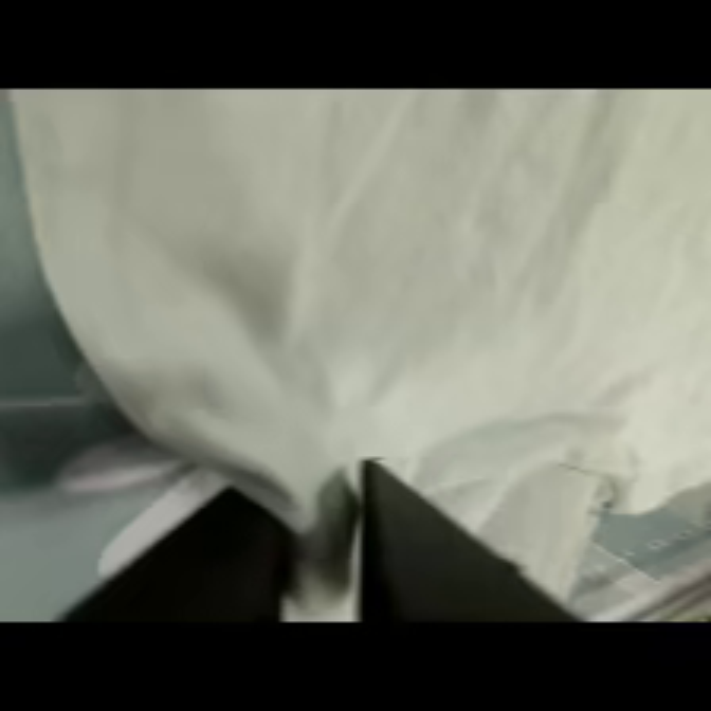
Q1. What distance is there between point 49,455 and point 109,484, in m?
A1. 0.015 meters

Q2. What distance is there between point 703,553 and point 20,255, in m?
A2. 0.493 meters

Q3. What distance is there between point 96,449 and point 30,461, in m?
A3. 0.012 meters

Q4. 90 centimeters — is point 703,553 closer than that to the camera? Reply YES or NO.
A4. YES

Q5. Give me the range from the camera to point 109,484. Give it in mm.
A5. 152 millimeters

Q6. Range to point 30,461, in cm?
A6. 13.9 centimeters

